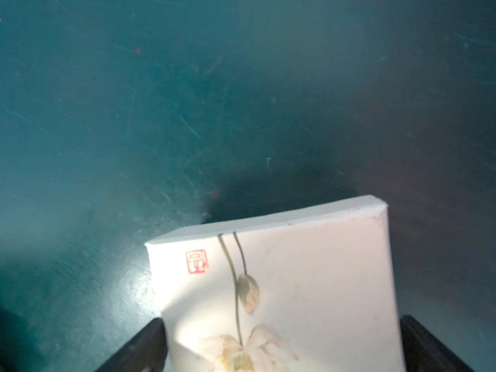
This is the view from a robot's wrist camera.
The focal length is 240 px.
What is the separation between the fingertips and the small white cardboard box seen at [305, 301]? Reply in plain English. From the fingertips, the distance to the small white cardboard box comes to 3.3 cm.
